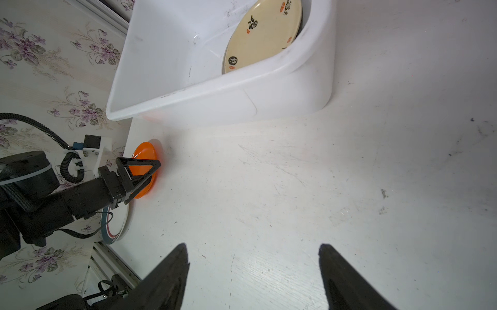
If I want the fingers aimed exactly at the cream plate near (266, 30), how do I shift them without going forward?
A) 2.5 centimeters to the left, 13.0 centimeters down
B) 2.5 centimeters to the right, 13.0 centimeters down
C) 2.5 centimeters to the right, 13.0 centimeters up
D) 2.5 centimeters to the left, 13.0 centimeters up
C) 2.5 centimeters to the right, 13.0 centimeters up

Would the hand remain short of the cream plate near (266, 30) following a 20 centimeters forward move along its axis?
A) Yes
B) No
A) Yes

